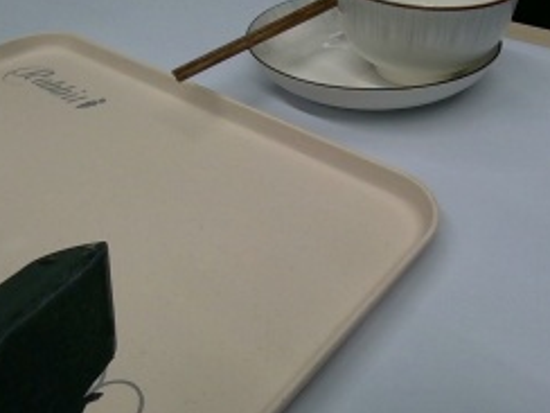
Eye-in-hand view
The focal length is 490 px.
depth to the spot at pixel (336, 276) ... 8.6 inches
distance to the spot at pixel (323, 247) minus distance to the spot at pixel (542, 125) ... -2.7 inches
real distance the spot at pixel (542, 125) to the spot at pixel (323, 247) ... 6.9 inches
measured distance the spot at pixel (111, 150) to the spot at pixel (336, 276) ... 6.6 inches
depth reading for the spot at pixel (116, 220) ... 10.1 inches
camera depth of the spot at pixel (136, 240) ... 9.6 inches
